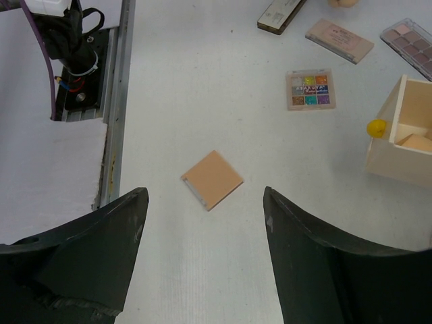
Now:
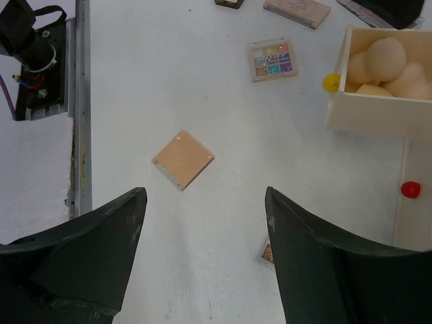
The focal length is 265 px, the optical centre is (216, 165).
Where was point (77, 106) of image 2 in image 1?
[111, 113]
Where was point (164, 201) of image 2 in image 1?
[189, 219]
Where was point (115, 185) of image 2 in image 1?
hidden
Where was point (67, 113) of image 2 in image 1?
[102, 119]
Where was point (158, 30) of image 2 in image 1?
[198, 47]
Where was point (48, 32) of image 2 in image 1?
[92, 38]
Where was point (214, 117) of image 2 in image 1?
[247, 141]
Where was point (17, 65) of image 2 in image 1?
[60, 66]
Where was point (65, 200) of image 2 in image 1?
[91, 205]
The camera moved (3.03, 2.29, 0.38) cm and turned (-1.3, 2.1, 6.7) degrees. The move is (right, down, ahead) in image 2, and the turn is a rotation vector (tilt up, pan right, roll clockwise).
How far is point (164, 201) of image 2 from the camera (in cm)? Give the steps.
In image 1: (189, 219)
Lens distortion: small
Corrected for the turn = (189, 219) rotated by (1.3, -2.1, -6.7) degrees = (185, 216)
Parallax in x = 185 - 164 = 21 px
Pixels from centre = 185 - 216 = -31 px
Depth = (focal length * move right - pixels from centre * move ahead) / parallax = (265 * 3.03 - (-31) * 0.38) / 21 = (802.95 - (-11.78)) / 21 = 814.73 / 21 = 38.8 cm
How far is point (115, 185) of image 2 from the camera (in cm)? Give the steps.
In image 1: hidden, so can't triangulate
Depth: about 40.3 cm
